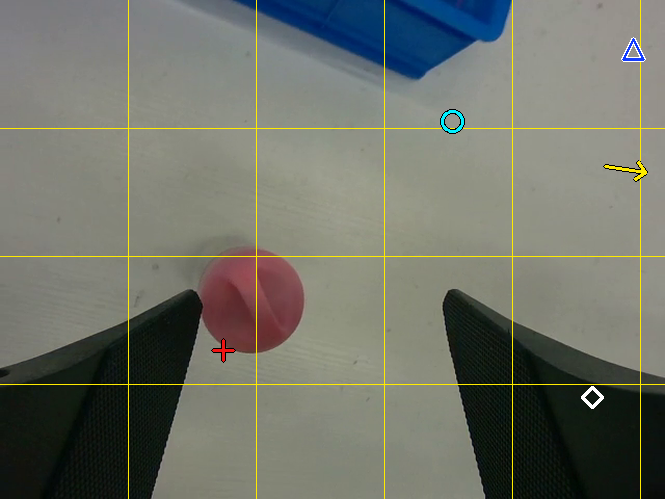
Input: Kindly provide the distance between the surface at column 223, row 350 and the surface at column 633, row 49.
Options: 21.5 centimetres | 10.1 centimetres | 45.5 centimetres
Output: 45.5 centimetres
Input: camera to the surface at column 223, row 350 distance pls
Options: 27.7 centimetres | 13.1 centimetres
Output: 27.7 centimetres
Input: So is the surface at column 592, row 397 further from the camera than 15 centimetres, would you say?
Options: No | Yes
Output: No
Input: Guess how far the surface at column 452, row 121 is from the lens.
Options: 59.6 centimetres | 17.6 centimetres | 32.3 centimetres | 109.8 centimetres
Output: 32.3 centimetres
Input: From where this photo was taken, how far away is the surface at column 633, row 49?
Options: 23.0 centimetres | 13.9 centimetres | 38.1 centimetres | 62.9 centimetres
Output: 38.1 centimetres
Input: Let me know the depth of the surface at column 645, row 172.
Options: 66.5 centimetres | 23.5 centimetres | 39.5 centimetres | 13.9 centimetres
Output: 39.5 centimetres
